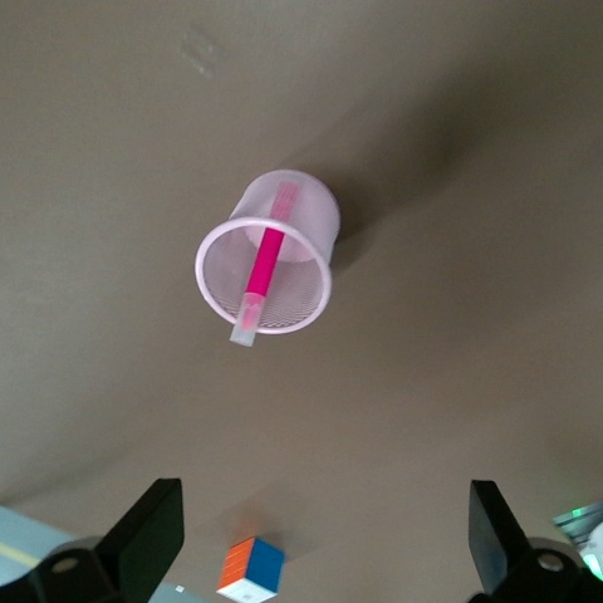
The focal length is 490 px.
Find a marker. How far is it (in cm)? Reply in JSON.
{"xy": [266, 256], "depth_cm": 34.0}
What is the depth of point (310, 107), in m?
0.34
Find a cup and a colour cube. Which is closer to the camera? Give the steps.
Cup: pixel (315, 206), depth ~ 34.0 cm
Colour cube: pixel (251, 569), depth ~ 65.4 cm
Comparison: 34.0 < 65.4
Closer: cup
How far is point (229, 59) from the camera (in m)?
0.33
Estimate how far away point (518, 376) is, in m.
0.48
